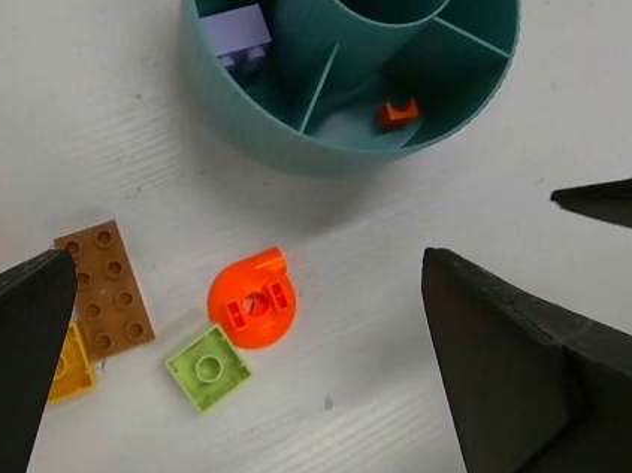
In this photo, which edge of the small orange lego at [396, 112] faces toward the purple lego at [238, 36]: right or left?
left

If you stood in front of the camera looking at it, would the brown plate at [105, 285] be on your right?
yes

